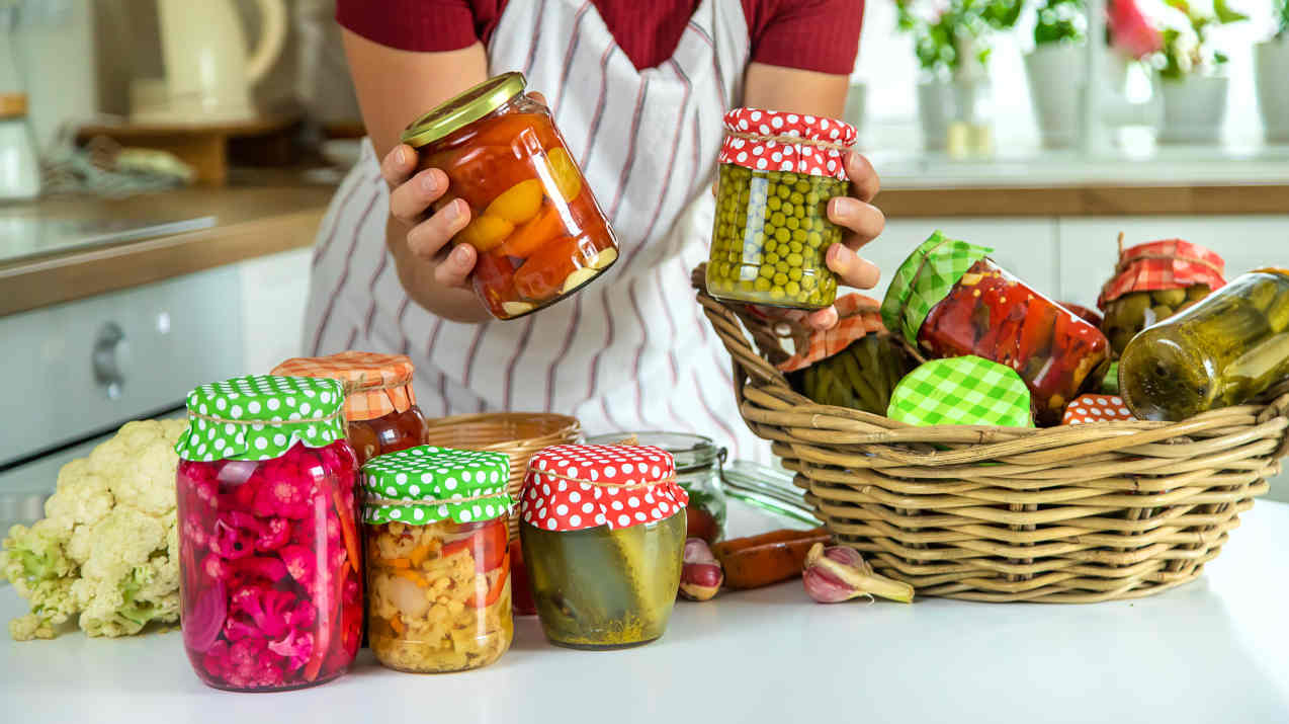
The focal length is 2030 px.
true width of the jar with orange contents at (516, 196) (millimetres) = 86
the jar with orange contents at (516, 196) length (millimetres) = 138
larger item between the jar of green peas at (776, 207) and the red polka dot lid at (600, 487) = jar of green peas
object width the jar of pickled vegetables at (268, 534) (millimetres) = 93
